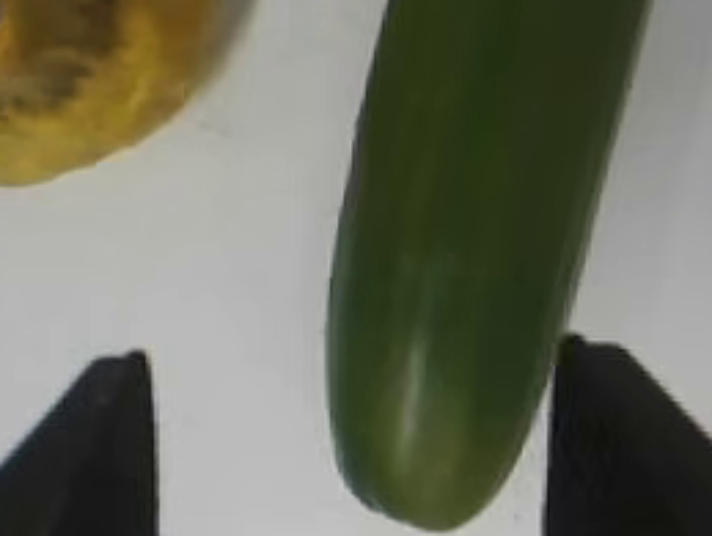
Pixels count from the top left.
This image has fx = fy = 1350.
- What distance separates the cucumber @ (498, 53) from the camera? In cm, please. A rough figure will do.
- In camera coordinates, the cucumber @ (498, 53) has a depth of 24 cm.
- What's the depth of the pear @ (20, 9) in this frame? In cm, please. A rough figure will do.
- The pear @ (20, 9) lies at roughly 22 cm from the camera.
- What's the camera depth reading for the spot at pixel (122, 309)? In cm, please. A rough figure will do.
- In this image, the depth of the spot at pixel (122, 309) is roughly 30 cm.
- distance camera the spot at pixel (603, 147)
In cm, please. A rough figure will do.
- The picture puts the spot at pixel (603, 147) at a depth of 26 cm.
- Let me check the distance from the pear @ (20, 9) to the cucumber @ (498, 53). In cm, please. A rough figure will do.
- The direct distance between the pear @ (20, 9) and the cucumber @ (498, 53) works out to 9 cm.
- Give me the depth of the spot at pixel (199, 72). In cm, please. A rough figure will do.
- The distance between the lens and the spot at pixel (199, 72) is 27 cm.
